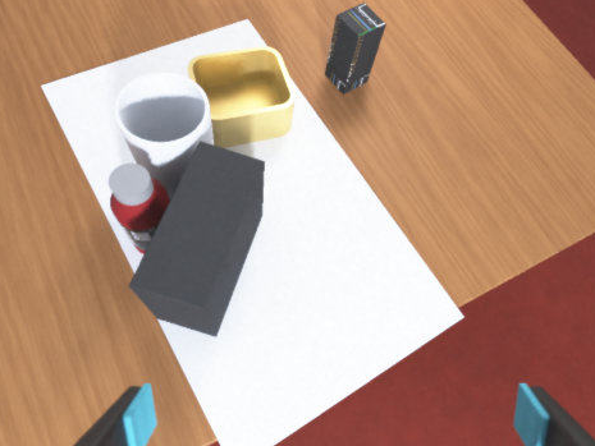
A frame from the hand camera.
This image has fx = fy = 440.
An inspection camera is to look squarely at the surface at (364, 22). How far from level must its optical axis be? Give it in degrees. 90
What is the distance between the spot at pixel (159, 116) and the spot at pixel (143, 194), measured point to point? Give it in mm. 119
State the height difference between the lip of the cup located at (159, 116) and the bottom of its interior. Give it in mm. 98
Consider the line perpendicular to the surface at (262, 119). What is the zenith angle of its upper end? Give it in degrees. 90
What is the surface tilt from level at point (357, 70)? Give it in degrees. 90
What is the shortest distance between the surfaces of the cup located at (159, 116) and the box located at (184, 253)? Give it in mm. 5
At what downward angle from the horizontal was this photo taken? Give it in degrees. 64
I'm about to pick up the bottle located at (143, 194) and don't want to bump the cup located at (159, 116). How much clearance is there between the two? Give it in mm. 11
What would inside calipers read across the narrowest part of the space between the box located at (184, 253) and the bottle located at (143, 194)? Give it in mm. 11
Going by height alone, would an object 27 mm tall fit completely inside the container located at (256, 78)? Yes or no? yes
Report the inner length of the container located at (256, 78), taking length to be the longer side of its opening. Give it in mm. 90
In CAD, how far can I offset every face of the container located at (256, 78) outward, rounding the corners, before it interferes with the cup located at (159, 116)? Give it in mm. 10
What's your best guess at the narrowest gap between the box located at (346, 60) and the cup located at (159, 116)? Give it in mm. 178
